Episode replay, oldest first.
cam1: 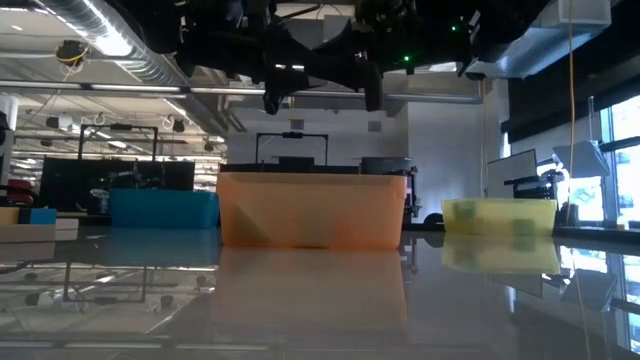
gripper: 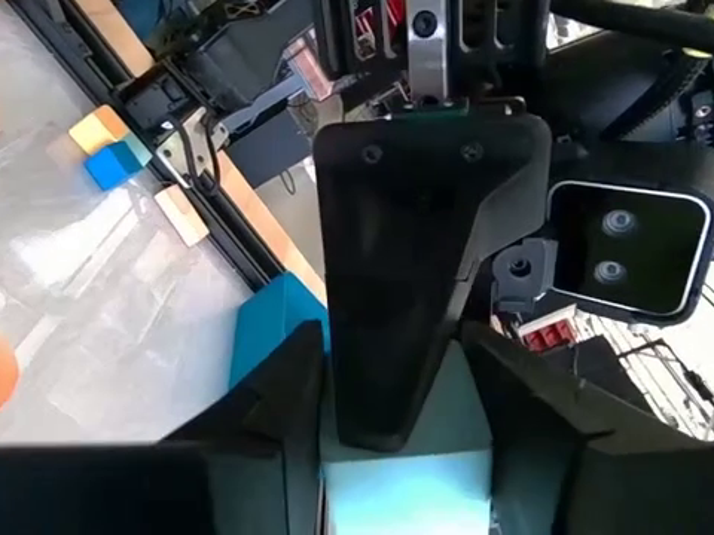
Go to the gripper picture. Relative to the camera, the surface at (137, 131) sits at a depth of 45.7 cm.
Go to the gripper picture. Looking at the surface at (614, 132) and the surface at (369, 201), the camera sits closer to the surface at (369, 201).
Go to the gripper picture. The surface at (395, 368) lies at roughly 8.8 cm from the camera.
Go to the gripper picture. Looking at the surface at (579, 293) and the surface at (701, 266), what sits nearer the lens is the surface at (701, 266).
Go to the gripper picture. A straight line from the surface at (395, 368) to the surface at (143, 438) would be 30.8 cm long.
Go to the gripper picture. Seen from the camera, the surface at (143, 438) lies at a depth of 33.2 cm.
